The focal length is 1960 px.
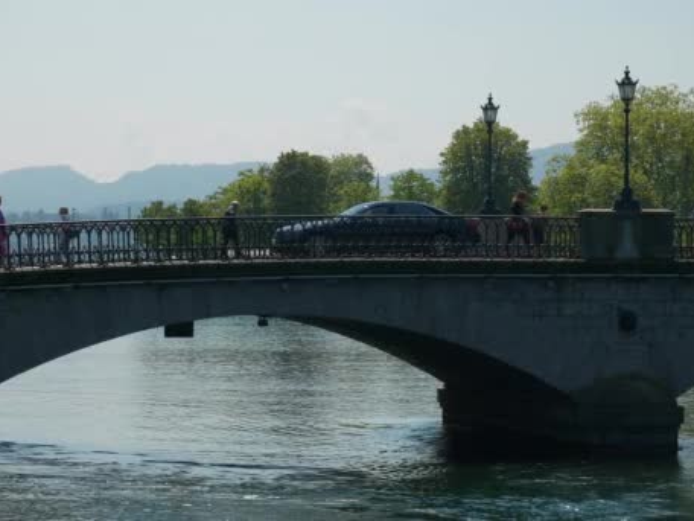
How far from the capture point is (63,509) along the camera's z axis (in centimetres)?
3445

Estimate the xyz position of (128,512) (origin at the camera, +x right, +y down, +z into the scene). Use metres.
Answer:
(-3.81, 4.40, 34.28)

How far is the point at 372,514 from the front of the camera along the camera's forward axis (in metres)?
34.9

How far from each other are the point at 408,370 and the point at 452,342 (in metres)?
23.9

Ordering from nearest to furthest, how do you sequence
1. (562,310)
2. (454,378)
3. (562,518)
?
(562,518)
(562,310)
(454,378)

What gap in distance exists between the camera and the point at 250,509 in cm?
3492

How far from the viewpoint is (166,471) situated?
39.6 meters

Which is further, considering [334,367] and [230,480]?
[334,367]

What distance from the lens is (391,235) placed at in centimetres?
4099

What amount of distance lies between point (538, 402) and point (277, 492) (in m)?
8.30

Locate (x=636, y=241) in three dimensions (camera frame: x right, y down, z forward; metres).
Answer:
(6.04, -0.40, 40.80)

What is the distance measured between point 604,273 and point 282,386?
758 inches

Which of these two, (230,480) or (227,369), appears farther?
(227,369)

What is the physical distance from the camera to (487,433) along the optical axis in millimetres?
46101

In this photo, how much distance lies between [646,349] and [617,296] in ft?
4.22

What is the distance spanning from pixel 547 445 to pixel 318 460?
4.95m

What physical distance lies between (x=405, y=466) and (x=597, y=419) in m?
4.11

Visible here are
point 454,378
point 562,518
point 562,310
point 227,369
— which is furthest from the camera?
point 227,369

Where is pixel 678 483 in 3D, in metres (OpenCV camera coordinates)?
(6.39, 4.30, 37.83)

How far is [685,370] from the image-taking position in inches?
1617

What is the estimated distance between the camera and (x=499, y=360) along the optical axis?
4045cm

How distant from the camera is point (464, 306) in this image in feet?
131
